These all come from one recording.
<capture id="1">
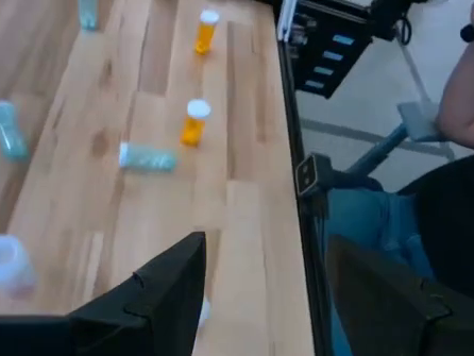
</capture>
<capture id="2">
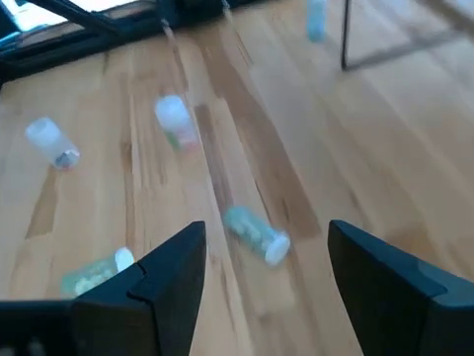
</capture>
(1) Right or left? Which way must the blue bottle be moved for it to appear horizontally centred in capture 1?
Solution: Right
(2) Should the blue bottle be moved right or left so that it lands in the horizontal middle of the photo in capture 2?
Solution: Left
